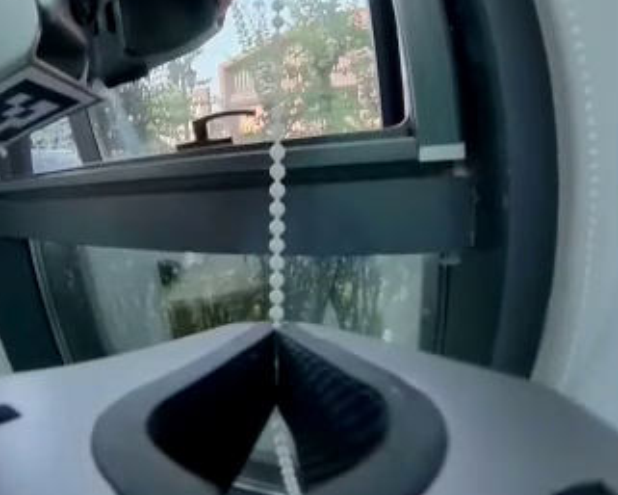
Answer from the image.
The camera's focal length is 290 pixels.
Quick one: the spot at pixel column 474, row 247 nearer the lens than the spot at pixel column 243, row 133? Return a boolean.
=> true
Determine the additional camera distance of the spot at pixel column 353, row 141 over the spot at pixel column 501, row 99. A rough figure will do. Reply in plain English.
=> 6 cm.
Report the depth value at the spot at pixel column 486, row 4. A rough figure will do. Reply in plain English.
=> Approximately 12 cm.
I'd like the distance from the camera to the spot at pixel column 64, row 33. A rough figure will do. Reply in plain English.
=> Roughly 5 cm.
In this picture, how far from the camera is the spot at pixel column 97, row 110? A rough figure will do. Reply in plain English.
=> It's about 50 cm away.
From the spot at pixel column 243, row 133, how far is the spot at pixel column 501, row 99? A rough figure will do. Reply in plain English.
=> They're about 40 cm apart.
